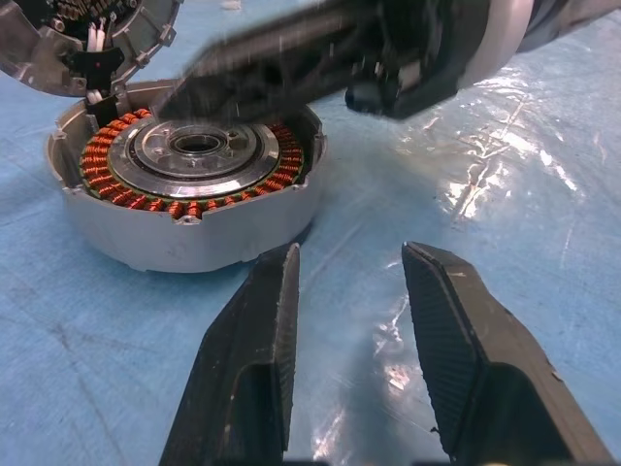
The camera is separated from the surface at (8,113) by 7.4 inches.
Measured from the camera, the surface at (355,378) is 4.3 inches away.
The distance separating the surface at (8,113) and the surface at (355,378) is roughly 8.2 inches.
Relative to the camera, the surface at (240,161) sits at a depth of 5.2 inches.
